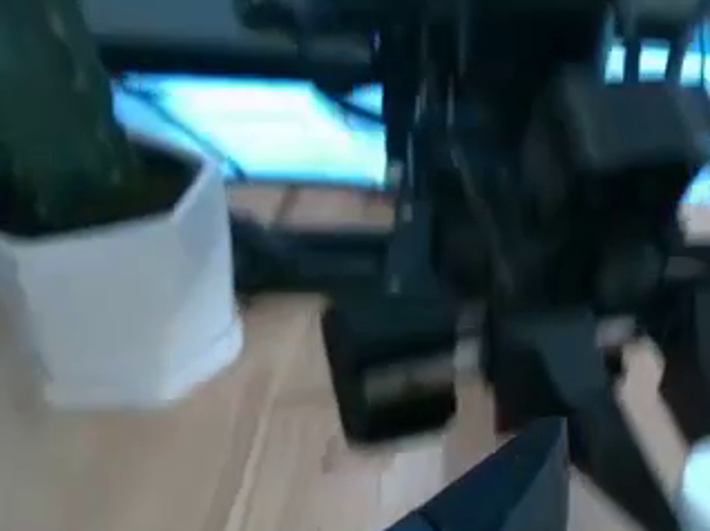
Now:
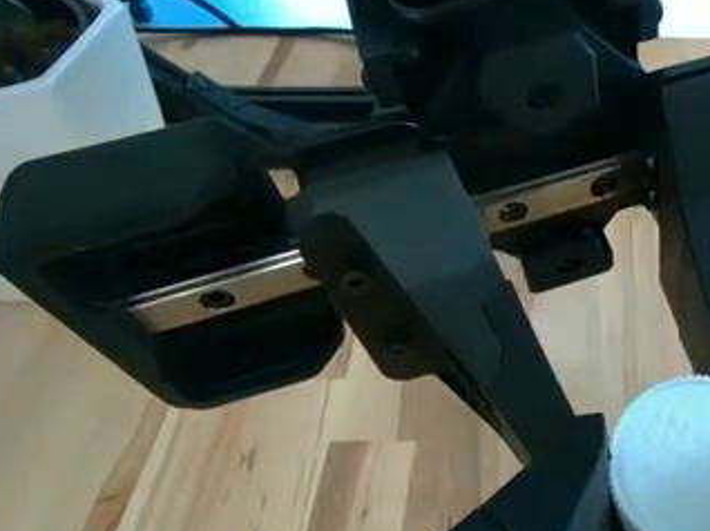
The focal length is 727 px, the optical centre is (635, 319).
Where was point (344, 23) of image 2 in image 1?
[346, 174]
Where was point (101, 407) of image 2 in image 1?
[170, 500]
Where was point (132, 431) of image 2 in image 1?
[203, 520]
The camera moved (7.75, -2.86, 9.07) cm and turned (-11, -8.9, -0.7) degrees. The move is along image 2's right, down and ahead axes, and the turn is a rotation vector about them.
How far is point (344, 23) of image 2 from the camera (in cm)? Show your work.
Same point in image 1: (346, 174)
Lens distortion: small
With the camera's turn undone = (346, 174) rotated by (11, 8.9, 0.7) degrees = (460, 29)
Parallax in x = 460 - 344 = 116 px
Pixels from centre = 460 - 635 = -175 px
Depth = (focal length * move right - pixels from centre * move ahead) / parallax = (727 * 7.75 - (-175) * 9.07) / 116 = (5634.25 - (-1587.25)) / 116 = 7221.5 / 116 = 62.3 cm
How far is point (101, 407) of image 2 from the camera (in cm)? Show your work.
Same point in image 1: (170, 500)
Lens distortion: too large to triangulate
Depth: about 37.7 cm
